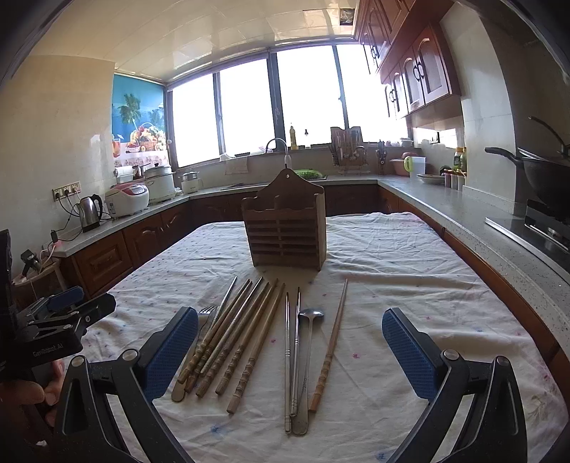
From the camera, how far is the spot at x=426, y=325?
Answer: 22.3 cm, roughly.
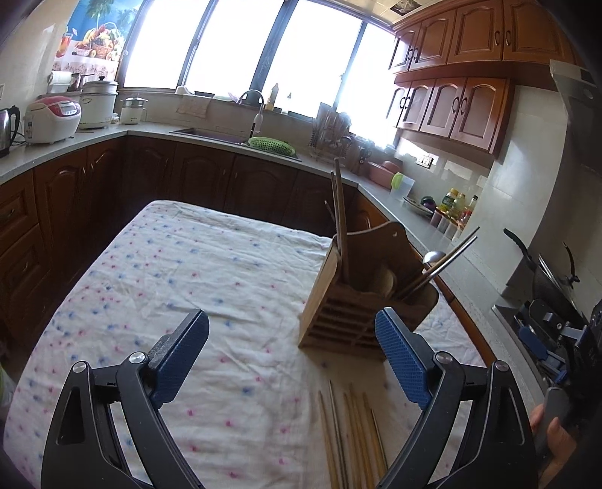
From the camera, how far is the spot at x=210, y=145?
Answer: 111.2 cm, roughly.
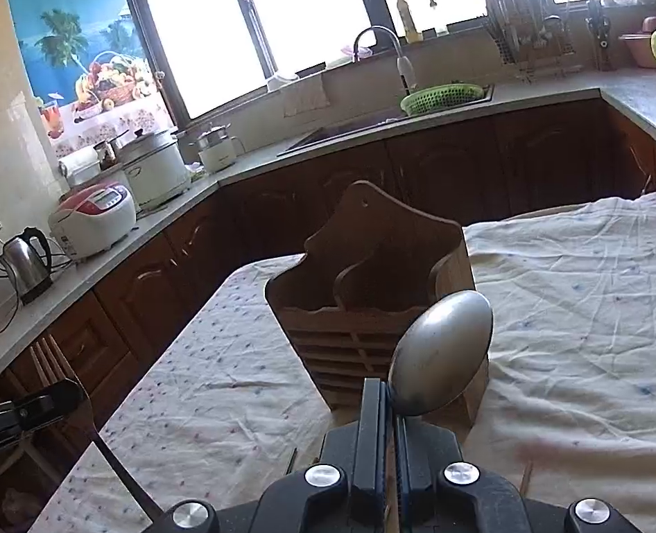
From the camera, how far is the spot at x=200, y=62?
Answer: 222.0 cm, roughly.
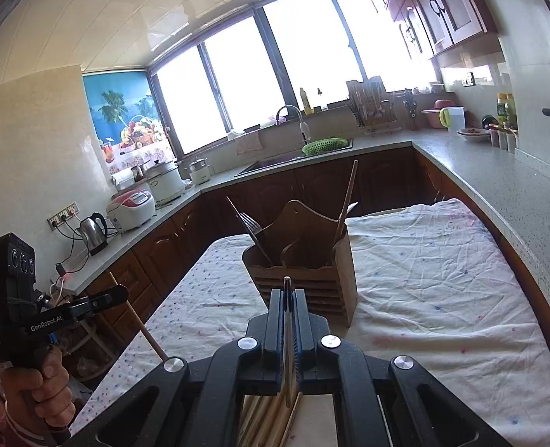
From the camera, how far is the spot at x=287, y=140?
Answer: 183.4 cm, roughly.
